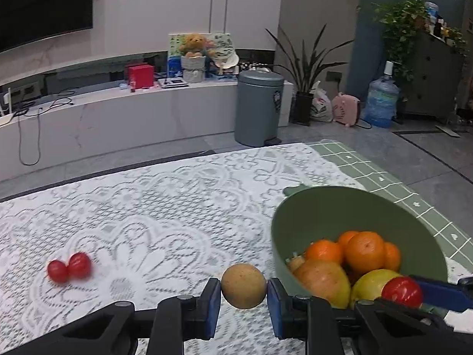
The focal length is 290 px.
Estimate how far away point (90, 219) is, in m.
0.385
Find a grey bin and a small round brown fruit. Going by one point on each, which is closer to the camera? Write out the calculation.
Grey bin: pixel (260, 106), depth: about 144.5 cm
Small round brown fruit: pixel (244, 285), depth: about 14.4 cm
Comparison: 14.4 < 144.5
Answer: small round brown fruit
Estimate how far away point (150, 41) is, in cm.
138.6
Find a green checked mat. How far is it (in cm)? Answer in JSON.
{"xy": [391, 184], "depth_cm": 53.6}
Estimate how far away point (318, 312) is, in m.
0.093
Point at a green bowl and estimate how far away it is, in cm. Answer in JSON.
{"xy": [325, 203], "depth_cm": 35.2}
